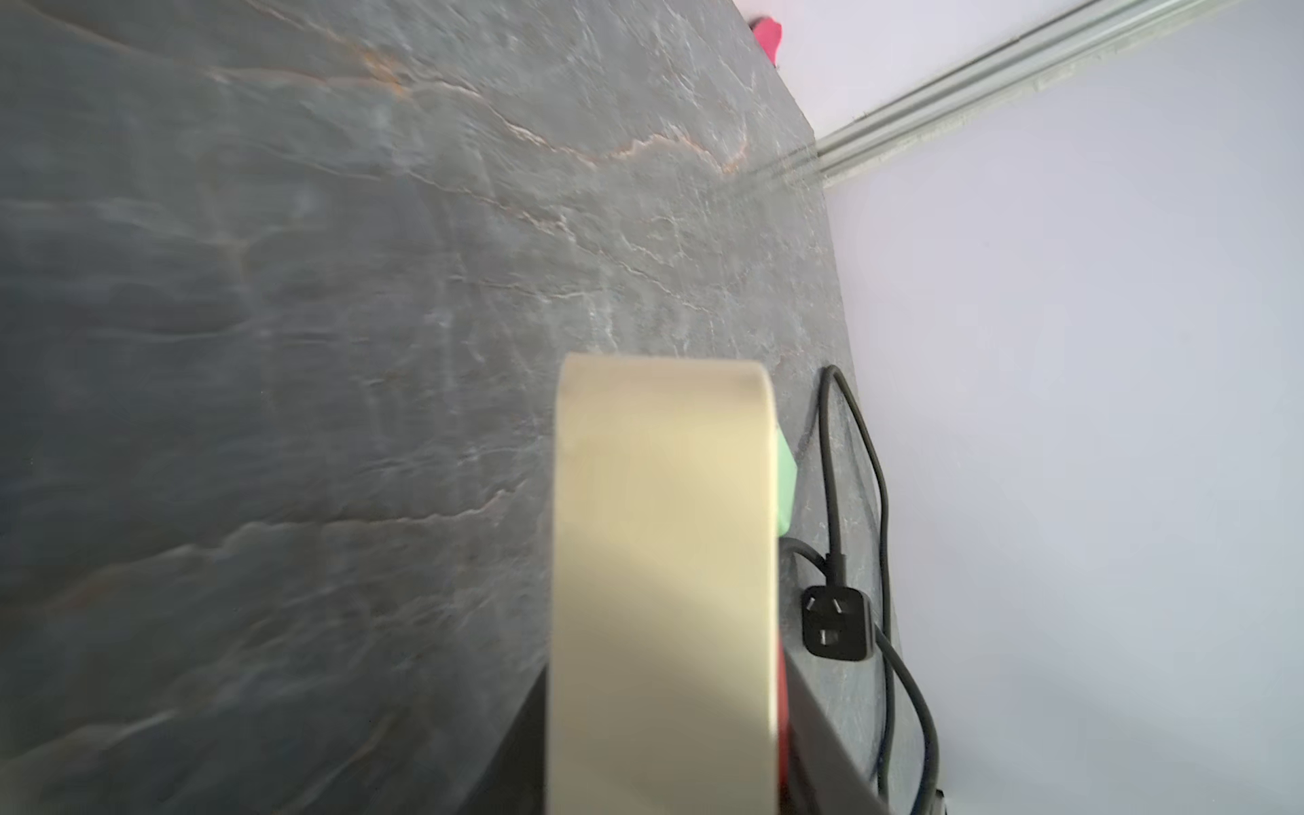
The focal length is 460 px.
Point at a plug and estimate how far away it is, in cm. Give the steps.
Location: (835, 606)
Opposite edges: (801, 624), (868, 622)
Size in the image = sqrt((868 - 801)^2 + (624 - 622)^2) = 67 px
Real size: about 3.4 cm
Depth = focal length * real size / size in the image = 460 * 3.4 / 67 = 23.3 cm
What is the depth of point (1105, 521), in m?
0.426
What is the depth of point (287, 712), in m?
0.077
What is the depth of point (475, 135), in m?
0.128
